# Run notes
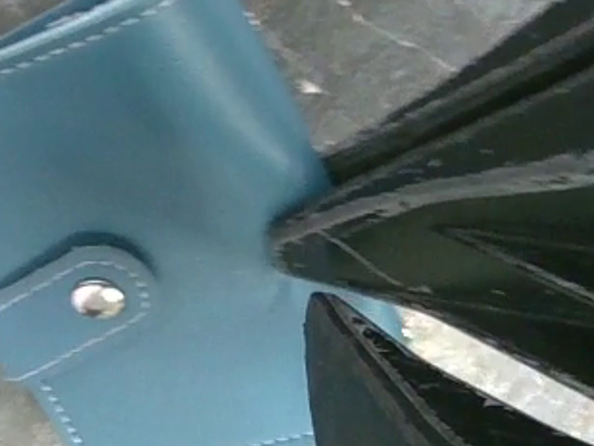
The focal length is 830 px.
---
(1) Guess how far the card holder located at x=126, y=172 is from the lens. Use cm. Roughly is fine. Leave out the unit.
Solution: 14
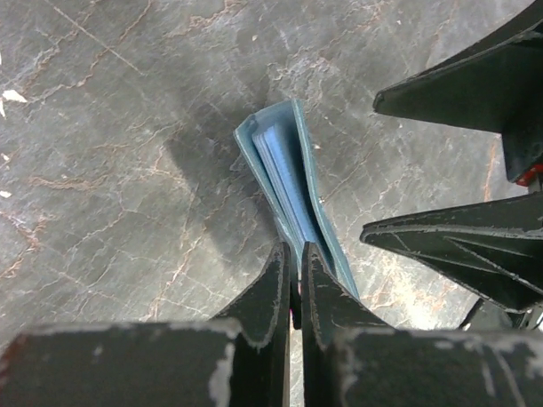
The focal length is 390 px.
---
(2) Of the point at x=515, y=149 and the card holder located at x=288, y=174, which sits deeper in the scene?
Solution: point at x=515, y=149
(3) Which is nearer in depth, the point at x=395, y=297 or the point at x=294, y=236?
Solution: point at x=294, y=236
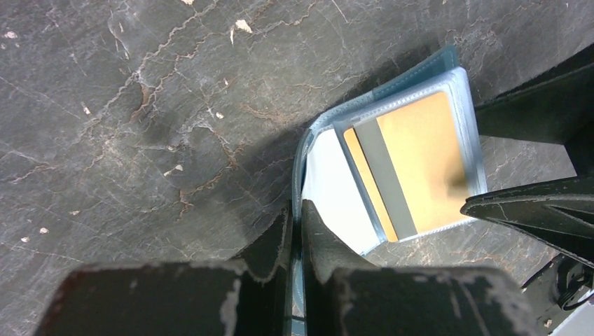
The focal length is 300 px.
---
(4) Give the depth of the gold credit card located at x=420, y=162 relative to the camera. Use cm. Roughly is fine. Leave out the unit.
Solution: 17
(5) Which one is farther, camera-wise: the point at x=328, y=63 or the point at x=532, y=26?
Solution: point at x=532, y=26
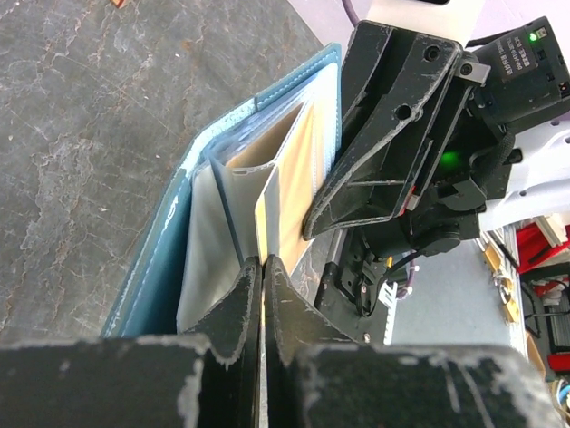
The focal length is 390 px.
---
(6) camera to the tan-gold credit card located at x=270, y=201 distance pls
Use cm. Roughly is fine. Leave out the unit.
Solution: 13
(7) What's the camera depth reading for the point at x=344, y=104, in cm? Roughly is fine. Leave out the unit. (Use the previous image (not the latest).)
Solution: 17
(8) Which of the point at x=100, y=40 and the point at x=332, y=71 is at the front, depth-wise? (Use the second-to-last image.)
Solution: point at x=100, y=40
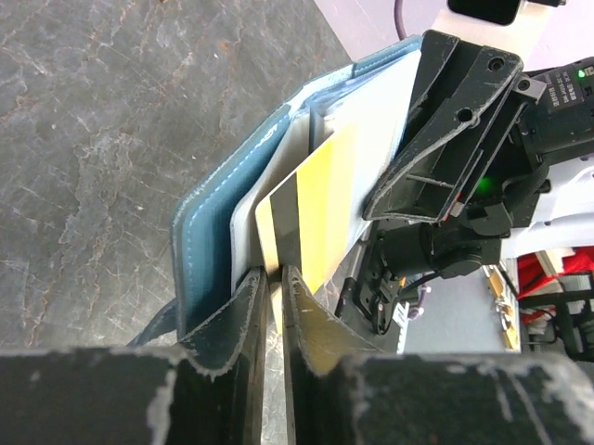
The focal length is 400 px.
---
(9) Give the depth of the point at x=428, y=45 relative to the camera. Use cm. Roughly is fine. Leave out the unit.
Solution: 23
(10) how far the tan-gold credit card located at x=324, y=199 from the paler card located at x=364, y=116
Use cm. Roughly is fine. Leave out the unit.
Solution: 3
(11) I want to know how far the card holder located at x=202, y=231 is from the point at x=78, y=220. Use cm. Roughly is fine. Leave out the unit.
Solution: 18
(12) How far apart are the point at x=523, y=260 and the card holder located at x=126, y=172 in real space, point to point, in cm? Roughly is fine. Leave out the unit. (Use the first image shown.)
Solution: 6
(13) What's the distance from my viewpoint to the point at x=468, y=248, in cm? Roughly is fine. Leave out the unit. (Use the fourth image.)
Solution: 78
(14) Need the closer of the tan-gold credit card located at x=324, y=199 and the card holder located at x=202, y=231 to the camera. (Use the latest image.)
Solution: card holder
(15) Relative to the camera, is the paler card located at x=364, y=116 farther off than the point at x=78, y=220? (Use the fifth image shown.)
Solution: No
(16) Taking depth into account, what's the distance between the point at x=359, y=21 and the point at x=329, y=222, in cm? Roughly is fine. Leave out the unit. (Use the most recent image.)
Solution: 57
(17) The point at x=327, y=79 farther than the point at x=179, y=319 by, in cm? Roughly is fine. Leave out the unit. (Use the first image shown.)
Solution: 3
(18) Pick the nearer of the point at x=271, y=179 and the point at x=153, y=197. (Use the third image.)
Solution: point at x=153, y=197
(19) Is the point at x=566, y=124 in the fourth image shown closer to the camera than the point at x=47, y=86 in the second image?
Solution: No
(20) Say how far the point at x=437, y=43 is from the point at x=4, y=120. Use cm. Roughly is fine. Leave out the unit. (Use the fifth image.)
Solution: 26
